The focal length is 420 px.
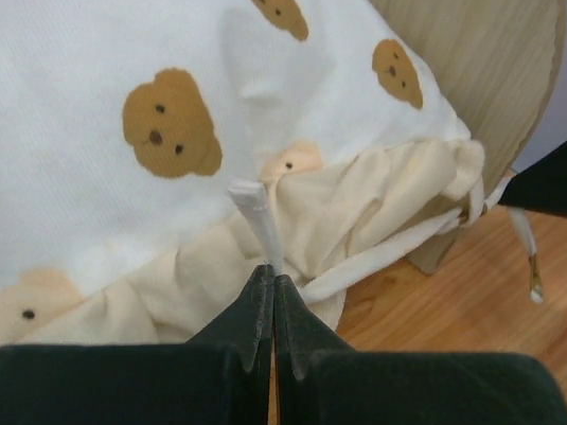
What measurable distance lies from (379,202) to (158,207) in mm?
97

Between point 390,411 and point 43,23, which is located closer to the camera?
point 390,411

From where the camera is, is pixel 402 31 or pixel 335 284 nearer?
pixel 335 284

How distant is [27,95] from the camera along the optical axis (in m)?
0.131

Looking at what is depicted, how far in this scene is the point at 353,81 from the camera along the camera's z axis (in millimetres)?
207

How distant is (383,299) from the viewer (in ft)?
1.047

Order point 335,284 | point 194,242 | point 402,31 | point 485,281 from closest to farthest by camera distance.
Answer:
point 194,242
point 335,284
point 402,31
point 485,281

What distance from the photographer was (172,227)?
145 millimetres

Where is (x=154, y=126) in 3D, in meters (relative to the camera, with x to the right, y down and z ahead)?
(-0.045, -0.030, 0.146)

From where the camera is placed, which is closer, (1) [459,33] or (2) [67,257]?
(2) [67,257]

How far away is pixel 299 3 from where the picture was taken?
0.197m

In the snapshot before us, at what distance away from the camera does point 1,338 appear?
0.360ft

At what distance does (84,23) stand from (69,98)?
0.100 feet

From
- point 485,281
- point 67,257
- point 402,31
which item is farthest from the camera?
point 485,281

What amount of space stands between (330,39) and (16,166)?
149 mm

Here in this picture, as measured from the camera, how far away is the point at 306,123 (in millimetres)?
187

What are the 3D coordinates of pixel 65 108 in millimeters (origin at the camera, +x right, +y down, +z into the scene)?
(-71, -34, 135)

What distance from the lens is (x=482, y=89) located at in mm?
258

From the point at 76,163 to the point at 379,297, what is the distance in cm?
24.8

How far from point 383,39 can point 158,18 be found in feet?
0.386

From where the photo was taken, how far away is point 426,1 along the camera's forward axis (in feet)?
0.867

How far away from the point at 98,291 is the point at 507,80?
0.246m

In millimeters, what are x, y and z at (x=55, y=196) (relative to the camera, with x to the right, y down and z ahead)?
(-71, -5, 128)
